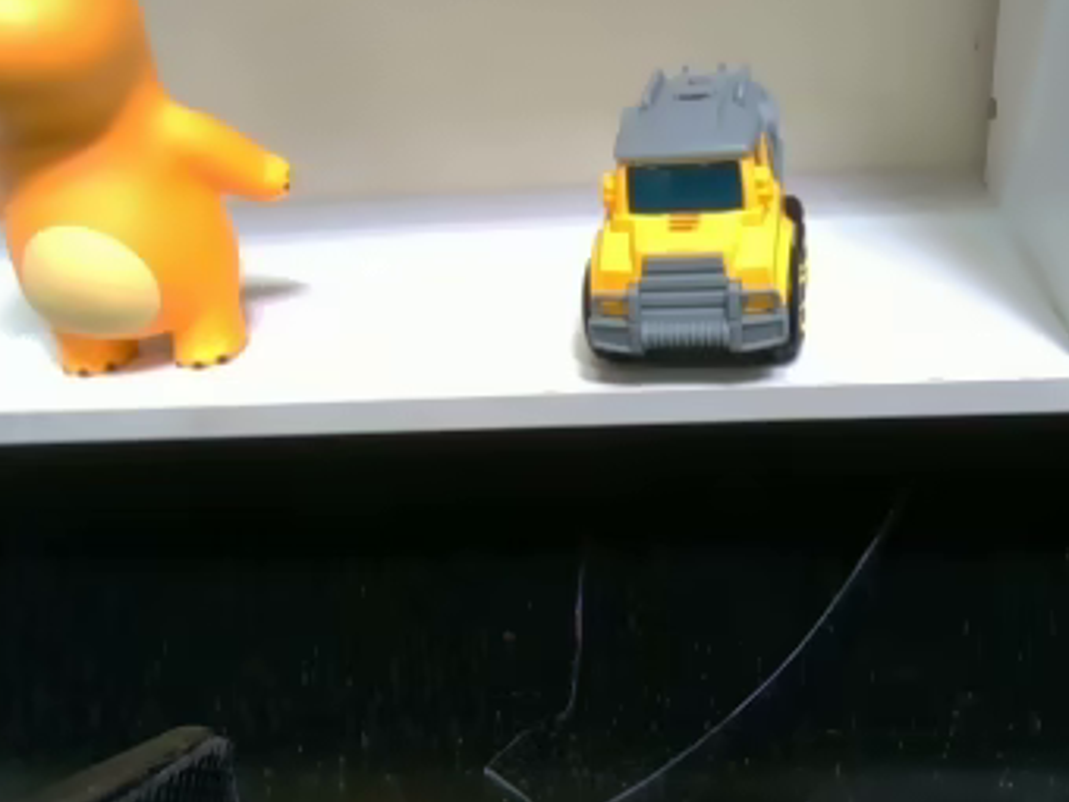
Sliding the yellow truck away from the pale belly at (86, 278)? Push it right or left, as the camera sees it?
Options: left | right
right
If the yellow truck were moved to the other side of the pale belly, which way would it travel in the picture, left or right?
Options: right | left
left
